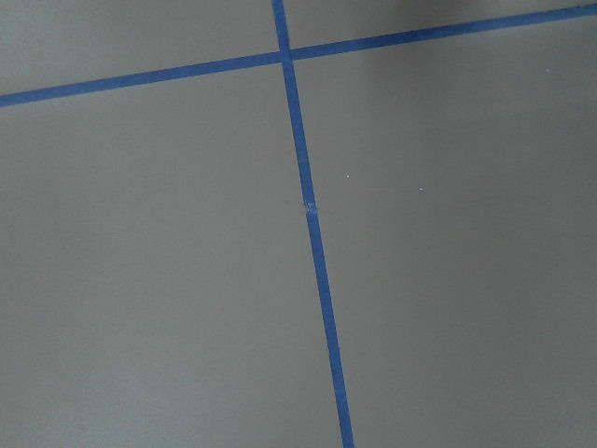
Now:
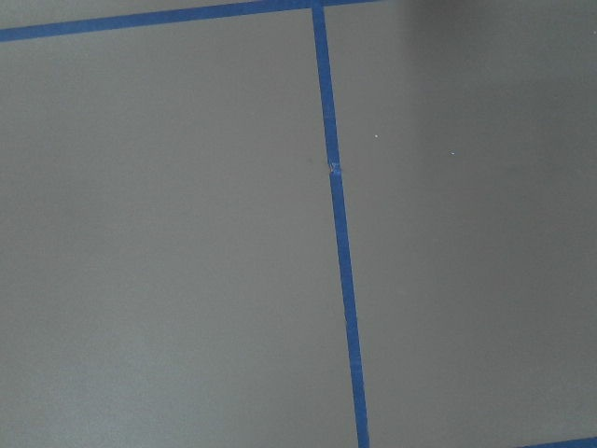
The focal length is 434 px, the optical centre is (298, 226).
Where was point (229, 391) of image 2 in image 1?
[221, 424]
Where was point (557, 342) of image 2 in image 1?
[532, 362]
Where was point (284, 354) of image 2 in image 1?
[271, 385]
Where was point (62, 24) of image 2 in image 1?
[54, 88]
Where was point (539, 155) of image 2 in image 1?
[502, 186]
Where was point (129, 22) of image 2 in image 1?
[115, 84]
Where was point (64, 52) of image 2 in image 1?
[56, 114]
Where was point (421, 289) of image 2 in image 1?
[398, 318]
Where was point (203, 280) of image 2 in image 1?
[192, 318]
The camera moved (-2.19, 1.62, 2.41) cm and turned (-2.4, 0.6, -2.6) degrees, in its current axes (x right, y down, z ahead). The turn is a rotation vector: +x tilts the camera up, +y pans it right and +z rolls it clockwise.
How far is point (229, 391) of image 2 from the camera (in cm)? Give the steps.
Same point in image 1: (221, 424)
Lens distortion: small
With the camera's turn undone = (221, 424) rotated by (2.4, -0.6, 2.6) degrees = (209, 399)
Shift in x = 209 - 229 = -20 px
Pixels from centre = 209 - 298 = -89 px
Depth = (focal length * move right - pixels from centre * move ahead) / shift = (434 * (-2.19) - (-89) * 2.41) / (-20) = (-950.46 - (-214.49)) / (-20) = -735.97 / (-20) = 36.8 cm
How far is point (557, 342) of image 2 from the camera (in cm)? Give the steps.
Same point in image 1: (532, 362)
Lens distortion: small
With the camera's turn undone = (532, 362) rotated by (2.4, -0.6, 2.6) degrees = (517, 352)
Shift in x = 517 - 557 = -40 px
Pixels from centre = 517 - 298 = 219 px
Depth = (focal length * move right - pixels from centre * move ahead) / shift = (434 * (-2.19) - 219 * 2.41) / (-40) = (-950.46 - 527.79) / (-40) = -1478.25 / (-40) = 37.0 cm
